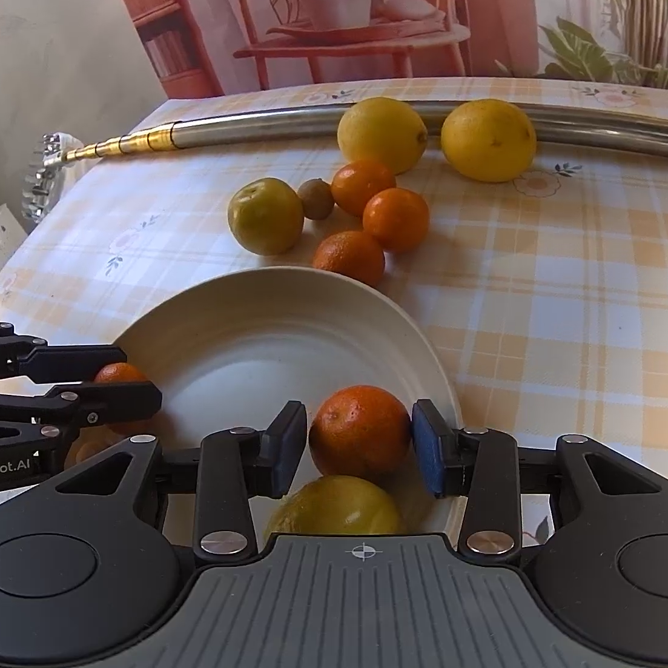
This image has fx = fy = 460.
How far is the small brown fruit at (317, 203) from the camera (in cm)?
28.9
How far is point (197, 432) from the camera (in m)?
0.205
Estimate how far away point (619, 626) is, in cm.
3.8
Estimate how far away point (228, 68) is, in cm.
83.1
